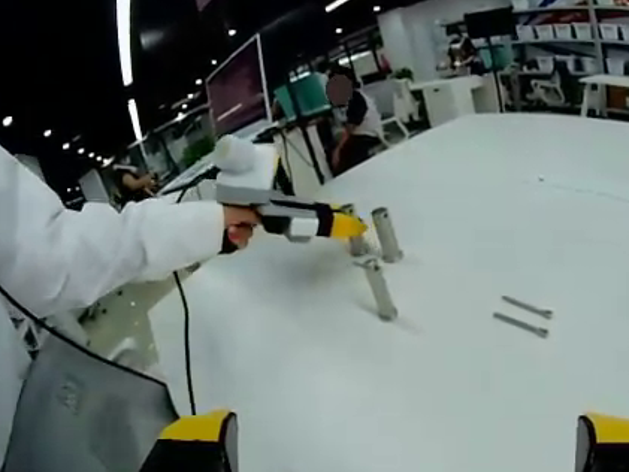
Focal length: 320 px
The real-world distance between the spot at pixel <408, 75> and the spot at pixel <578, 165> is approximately 15.0ft.
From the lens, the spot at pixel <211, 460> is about 0.2ft away.
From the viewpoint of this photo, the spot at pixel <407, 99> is 11.4ft away.
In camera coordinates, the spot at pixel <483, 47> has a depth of 10.7ft.
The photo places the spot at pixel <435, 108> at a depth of 11.2ft.
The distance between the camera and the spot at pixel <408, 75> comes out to 13.9ft.
